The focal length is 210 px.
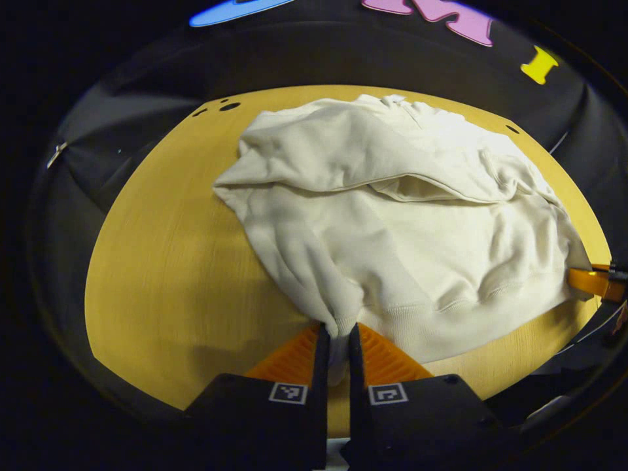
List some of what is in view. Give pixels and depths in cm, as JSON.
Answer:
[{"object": "garment", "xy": [405, 222], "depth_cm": 16.9}]

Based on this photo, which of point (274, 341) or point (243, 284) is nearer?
point (274, 341)

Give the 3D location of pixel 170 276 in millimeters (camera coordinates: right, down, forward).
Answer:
(-142, 43, 166)

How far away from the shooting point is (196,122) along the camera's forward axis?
0.37m

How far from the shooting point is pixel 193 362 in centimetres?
12.3

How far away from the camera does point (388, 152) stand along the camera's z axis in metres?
0.17

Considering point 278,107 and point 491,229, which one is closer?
point 491,229

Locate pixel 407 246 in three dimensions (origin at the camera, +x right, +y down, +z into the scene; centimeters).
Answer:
(7.5, 1.0, 15.5)

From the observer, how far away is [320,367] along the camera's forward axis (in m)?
0.08

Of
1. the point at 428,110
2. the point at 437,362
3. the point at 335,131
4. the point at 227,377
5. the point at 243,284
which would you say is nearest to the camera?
the point at 227,377

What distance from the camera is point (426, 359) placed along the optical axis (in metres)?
0.10

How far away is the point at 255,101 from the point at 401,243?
0.49 metres

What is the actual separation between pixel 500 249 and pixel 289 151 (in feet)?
0.78

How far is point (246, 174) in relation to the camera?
198 millimetres

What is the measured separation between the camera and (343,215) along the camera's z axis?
0.576ft

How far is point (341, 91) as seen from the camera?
15.44 inches

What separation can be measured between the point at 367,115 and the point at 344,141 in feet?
0.18

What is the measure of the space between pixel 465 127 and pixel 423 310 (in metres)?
0.40
